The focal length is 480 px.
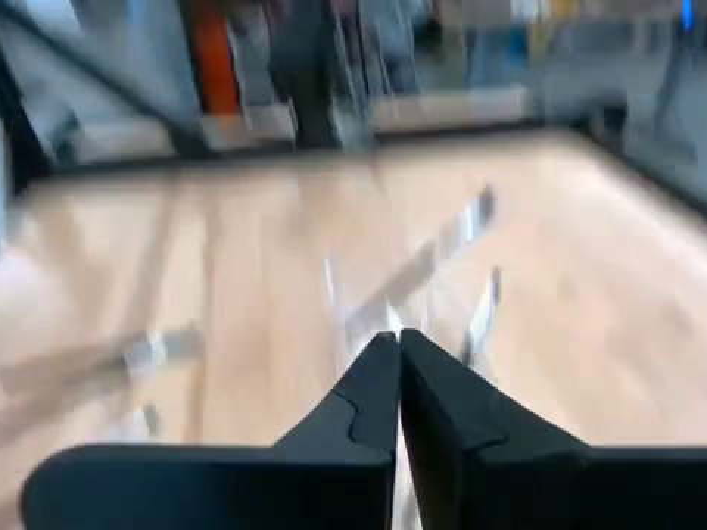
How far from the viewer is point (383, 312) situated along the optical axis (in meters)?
0.385

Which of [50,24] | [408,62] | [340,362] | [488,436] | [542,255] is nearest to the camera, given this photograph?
[488,436]

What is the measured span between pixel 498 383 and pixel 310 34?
0.434 metres

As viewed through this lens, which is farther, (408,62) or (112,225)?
(408,62)

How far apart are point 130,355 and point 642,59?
412.1 cm

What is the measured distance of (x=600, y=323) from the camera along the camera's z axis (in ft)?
1.216

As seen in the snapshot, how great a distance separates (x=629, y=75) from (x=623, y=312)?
3.475 meters

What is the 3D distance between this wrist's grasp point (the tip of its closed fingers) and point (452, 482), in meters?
0.043

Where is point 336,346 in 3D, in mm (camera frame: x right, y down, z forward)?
(-13, 61, 357)

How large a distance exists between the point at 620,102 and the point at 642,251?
0.325m

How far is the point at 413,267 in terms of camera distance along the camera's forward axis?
43.4 cm

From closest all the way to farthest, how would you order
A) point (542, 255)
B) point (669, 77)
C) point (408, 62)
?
point (542, 255) → point (408, 62) → point (669, 77)

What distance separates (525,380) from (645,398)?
0.246 feet

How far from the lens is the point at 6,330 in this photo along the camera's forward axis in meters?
0.378

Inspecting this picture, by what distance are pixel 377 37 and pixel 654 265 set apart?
177.5cm

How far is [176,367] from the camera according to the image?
1.128 feet

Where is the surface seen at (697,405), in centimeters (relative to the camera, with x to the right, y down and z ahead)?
(21.9, 8.9, 30.7)

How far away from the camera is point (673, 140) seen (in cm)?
258.1

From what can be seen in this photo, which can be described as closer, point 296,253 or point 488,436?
point 488,436

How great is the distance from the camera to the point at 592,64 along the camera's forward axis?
3409 mm

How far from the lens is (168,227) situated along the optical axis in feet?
1.637

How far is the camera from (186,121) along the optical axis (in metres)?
0.586

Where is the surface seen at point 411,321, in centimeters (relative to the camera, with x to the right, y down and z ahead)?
(4.5, 4.4, 37.6)

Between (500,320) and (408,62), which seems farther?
(408,62)

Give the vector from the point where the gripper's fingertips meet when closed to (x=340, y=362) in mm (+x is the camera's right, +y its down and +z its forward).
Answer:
(-18, 50, 235)

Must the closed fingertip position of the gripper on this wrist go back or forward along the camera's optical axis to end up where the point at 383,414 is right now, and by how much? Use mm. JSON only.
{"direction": "back", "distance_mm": 41}

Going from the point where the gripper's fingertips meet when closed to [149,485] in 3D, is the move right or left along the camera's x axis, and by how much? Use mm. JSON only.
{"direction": "left", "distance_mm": 24}
